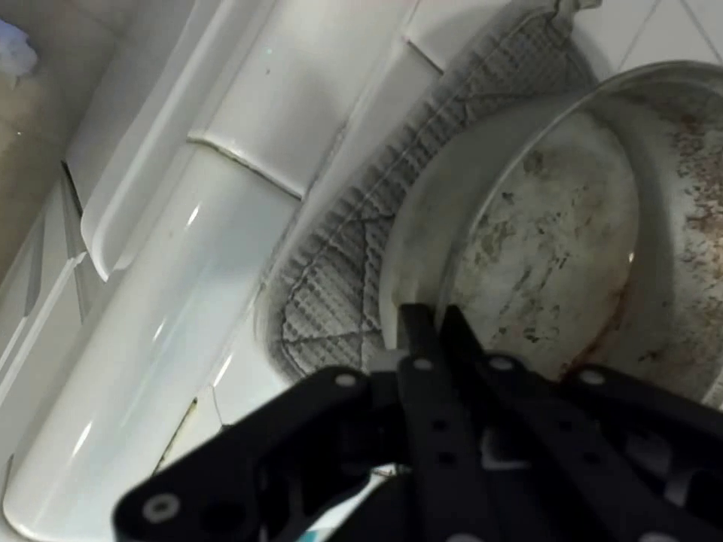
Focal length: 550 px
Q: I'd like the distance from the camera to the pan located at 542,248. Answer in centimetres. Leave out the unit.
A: 23.7
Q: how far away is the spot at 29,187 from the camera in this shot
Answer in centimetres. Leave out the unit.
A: 96.5
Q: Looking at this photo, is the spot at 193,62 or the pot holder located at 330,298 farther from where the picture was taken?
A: spot at 193,62
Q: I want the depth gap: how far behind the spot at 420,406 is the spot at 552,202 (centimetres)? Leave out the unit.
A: 12.8
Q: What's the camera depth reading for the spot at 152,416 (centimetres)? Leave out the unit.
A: 20.2
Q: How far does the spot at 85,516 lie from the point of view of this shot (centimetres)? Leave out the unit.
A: 19.9
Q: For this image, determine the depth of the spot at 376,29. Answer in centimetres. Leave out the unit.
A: 20.7
